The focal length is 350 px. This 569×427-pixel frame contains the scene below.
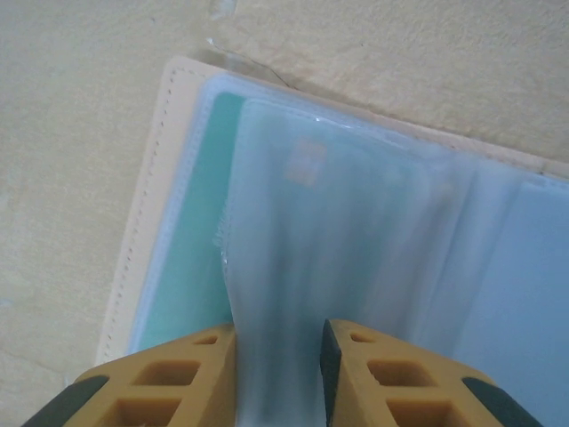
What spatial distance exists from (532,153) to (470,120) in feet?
0.056

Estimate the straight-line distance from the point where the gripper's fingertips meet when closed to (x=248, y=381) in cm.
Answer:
1.8

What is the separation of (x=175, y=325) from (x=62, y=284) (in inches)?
1.79

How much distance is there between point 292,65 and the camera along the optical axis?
0.325ft

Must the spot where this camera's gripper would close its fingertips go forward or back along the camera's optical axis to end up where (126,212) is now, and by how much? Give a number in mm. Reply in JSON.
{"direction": "forward", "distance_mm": 19}

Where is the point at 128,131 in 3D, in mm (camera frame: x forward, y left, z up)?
(112, 49, 26)

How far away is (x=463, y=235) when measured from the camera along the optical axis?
0.297 feet

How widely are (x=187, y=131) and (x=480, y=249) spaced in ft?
0.293

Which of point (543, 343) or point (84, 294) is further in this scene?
point (84, 294)

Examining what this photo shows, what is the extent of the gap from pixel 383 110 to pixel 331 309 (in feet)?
0.186

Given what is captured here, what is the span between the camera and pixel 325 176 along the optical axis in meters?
0.096

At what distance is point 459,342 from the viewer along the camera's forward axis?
3.66 inches

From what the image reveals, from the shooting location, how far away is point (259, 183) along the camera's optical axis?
0.099 meters

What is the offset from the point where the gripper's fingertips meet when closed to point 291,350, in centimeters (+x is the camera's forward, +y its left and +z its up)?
(0.6, -0.2, -0.6)

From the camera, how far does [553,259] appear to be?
86 mm

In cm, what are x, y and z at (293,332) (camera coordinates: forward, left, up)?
(10.0, -0.3, -3.4)

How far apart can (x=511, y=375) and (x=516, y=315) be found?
0.053 ft

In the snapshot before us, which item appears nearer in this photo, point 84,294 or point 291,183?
point 291,183

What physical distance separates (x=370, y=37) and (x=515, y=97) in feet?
0.131

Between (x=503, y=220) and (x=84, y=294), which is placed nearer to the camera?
(x=503, y=220)

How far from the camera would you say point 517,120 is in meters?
0.088

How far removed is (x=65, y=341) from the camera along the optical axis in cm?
12.2

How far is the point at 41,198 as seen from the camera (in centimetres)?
12.1

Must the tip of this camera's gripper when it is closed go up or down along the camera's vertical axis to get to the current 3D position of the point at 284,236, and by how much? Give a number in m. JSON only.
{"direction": "up", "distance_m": 0.027}

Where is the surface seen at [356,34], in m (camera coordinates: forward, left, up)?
(0.095, -0.020, 0.048)
